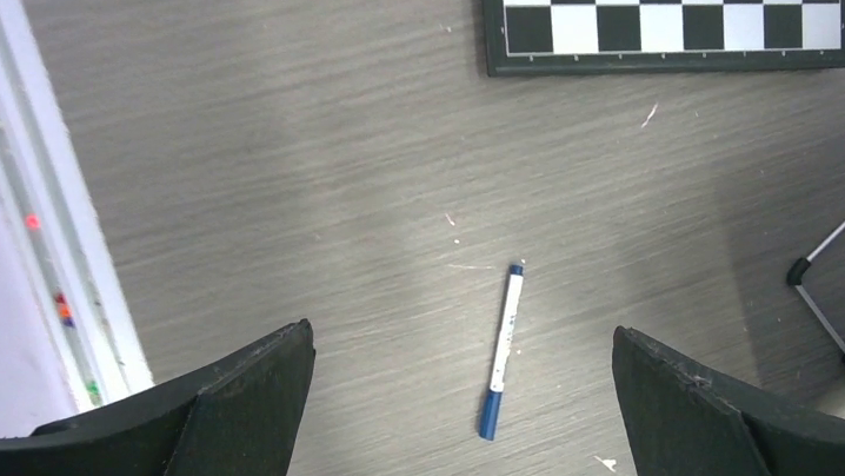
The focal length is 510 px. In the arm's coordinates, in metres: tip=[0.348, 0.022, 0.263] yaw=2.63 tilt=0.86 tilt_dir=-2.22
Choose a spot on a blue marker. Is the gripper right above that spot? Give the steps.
Blue marker: at (488, 417)
Going straight down, the gripper lands at: (416, 288)
Gap right in the picture: about 0.057 m
Gap up in the picture: about -0.103 m
Picture right, in the arm's axes = (cos(yaw), sin(yaw)) = (cos(2.63), sin(2.63)) = (-0.872, 0.490)
Picture up, in the arm's axes = (-sin(yaw), cos(yaw)) = (-0.490, -0.872)
Move = gap right * picture right + gap up * picture up = 0.057 * (-0.872, 0.490) + (-0.103) * (-0.490, -0.872) = (0.001, 0.118) m
New position = tip + move = (0.348, 0.022) + (0.001, 0.118) = (0.349, 0.140) m
Length of the move = sqrt(0.001^2 + 0.118^2) = 0.118 m
Lined up (within 0.02 m)? 0.118 >= 0.02, so no
